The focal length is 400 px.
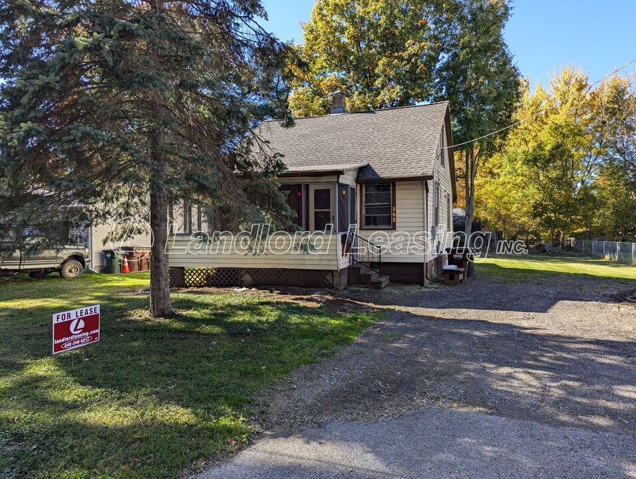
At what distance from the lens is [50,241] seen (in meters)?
6.14

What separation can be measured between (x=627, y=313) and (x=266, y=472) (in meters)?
9.57

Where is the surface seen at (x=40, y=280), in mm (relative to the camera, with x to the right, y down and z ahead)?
(-10094, 1487, 14383)

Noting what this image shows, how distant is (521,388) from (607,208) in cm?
3254

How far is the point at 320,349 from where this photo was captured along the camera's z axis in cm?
628

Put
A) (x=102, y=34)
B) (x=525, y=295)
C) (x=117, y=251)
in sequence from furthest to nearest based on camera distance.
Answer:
(x=117, y=251)
(x=525, y=295)
(x=102, y=34)

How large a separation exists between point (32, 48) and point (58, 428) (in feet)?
18.4

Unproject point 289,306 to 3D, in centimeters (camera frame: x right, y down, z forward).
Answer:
(-67, 155, 915)

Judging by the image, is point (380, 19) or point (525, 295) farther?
point (380, 19)

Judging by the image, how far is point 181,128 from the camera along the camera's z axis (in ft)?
24.8

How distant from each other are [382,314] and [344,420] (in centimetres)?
495

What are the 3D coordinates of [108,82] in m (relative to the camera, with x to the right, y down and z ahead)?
(-3.18, -2.39, 6.02)

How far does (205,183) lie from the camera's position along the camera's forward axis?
648 centimetres

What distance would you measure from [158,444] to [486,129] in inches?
908

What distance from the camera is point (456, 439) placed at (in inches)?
143

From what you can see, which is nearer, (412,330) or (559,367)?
(559,367)

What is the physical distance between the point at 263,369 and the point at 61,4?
6.10 meters

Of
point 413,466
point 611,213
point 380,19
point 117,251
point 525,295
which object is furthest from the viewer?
point 611,213

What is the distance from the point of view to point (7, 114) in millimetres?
5195

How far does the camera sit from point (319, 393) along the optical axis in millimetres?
4707

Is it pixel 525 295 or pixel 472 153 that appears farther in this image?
pixel 472 153

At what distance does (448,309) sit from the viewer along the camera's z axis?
9.59 metres

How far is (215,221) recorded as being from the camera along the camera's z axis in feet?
33.3
